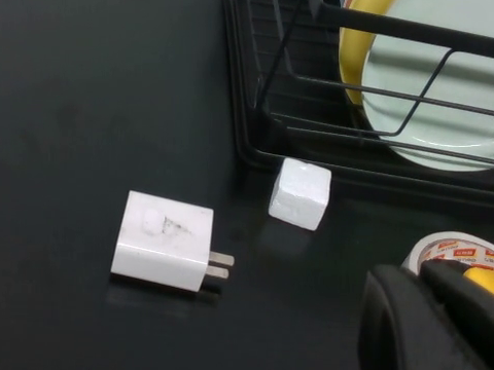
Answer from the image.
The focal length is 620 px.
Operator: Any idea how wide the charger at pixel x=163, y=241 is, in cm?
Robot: Roughly 7.1 centimeters.
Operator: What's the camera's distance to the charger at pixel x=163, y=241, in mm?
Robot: Roughly 361 millimeters.
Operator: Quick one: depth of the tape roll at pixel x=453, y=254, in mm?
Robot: 424 millimeters.
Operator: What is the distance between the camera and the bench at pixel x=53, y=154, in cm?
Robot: It's 44.1 centimeters away.
